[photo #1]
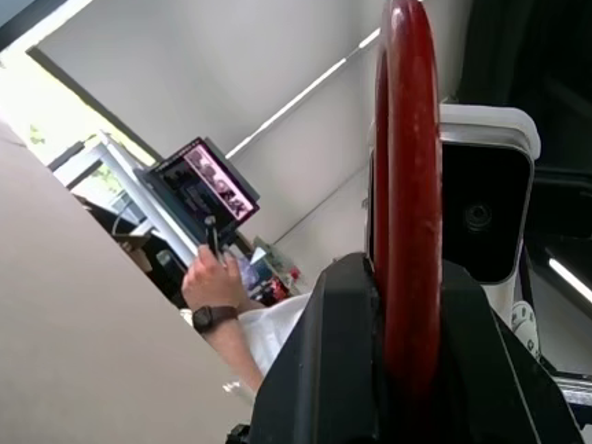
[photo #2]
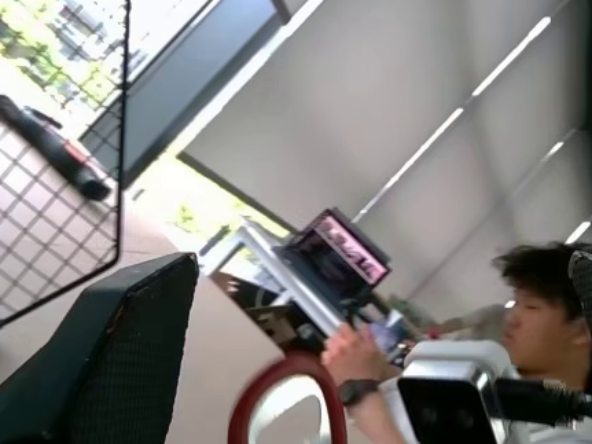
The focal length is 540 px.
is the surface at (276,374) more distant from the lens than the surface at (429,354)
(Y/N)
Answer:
N
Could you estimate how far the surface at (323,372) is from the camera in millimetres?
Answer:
167 millimetres
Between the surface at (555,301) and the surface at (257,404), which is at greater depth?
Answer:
the surface at (555,301)
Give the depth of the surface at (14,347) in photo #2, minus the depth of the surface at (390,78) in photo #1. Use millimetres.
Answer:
224 millimetres
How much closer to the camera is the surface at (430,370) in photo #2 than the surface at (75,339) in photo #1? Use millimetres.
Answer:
150 millimetres
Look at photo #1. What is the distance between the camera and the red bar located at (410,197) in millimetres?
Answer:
64 millimetres
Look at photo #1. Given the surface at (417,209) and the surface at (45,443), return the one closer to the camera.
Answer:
the surface at (417,209)
